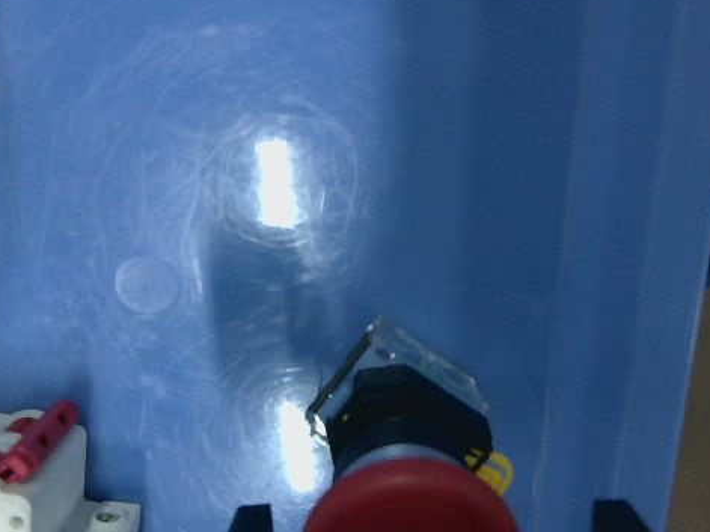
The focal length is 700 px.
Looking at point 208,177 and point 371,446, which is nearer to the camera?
point 371,446

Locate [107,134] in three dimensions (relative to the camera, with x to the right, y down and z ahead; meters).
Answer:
(-0.061, -0.032, 0.174)

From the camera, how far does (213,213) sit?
7.04 inches

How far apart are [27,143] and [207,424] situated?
86 mm

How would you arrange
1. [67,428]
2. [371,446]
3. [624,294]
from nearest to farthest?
[371,446], [624,294], [67,428]

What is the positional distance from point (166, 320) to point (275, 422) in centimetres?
4.1

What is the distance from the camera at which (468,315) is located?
184mm

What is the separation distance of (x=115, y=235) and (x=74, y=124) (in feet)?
0.094

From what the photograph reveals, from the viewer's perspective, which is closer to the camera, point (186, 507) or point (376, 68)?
point (376, 68)

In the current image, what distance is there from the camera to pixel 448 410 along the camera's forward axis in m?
0.152

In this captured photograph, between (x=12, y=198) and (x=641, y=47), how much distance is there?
0.154 metres

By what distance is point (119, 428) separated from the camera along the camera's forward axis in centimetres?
19.5

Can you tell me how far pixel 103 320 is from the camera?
0.613ft

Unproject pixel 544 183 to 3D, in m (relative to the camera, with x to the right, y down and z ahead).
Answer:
(0.048, -0.021, 0.174)

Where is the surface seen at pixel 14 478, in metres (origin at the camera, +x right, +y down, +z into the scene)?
(-0.080, 0.050, 0.164)

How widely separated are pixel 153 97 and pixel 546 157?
9.7 centimetres

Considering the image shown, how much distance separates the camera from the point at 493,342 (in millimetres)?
186

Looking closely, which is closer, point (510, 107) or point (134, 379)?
point (510, 107)

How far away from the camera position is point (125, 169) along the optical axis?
176 millimetres

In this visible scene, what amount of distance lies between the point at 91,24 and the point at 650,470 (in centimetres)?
17.1

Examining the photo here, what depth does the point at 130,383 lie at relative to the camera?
0.191 m

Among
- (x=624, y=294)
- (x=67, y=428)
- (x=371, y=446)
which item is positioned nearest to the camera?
(x=371, y=446)

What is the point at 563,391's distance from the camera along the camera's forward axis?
0.183 metres
